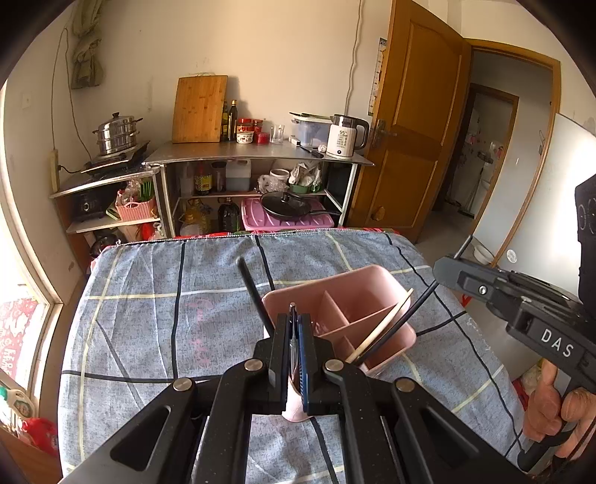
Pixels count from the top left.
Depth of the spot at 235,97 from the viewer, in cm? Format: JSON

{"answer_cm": 111.3}

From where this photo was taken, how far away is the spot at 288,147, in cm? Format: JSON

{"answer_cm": 119.8}

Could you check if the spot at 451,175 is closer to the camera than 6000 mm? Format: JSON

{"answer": true}

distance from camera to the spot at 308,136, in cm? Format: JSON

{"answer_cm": 120.9}

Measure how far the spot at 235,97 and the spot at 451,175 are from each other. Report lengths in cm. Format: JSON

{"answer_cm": 294.5}

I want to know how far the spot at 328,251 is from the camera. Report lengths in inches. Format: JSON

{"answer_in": 19.2}

